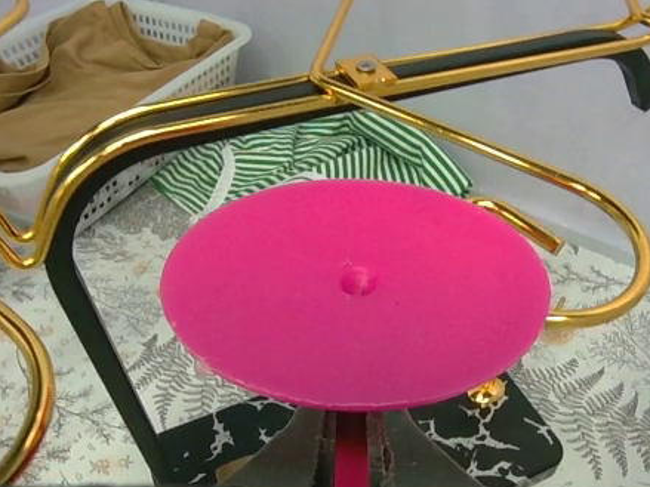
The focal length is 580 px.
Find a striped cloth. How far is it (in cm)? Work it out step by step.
Position in the image: (359, 145)
Edges: (159, 172), (440, 150)
Apparent span = √((440 − 159)² + (172 − 150)²) = 282 px
Physical span ≈ 30.4 cm
Distance from the camera = focal length × physical span ÷ apparent span = 580 × 30.4 ÷ 282 = 62.5 cm
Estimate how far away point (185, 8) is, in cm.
68.5
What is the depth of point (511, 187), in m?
0.61
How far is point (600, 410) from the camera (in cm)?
43.8
